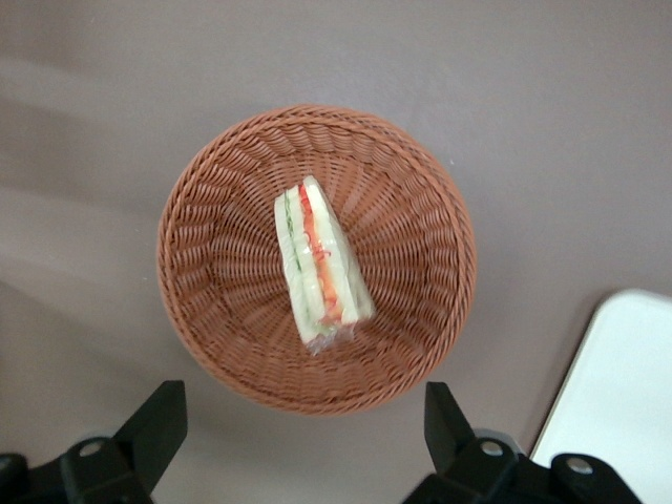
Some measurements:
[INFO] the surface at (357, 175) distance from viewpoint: 15.2 inches
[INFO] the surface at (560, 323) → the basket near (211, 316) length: 14.3 inches
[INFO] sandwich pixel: (318, 269)
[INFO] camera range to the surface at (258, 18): 14.7 inches
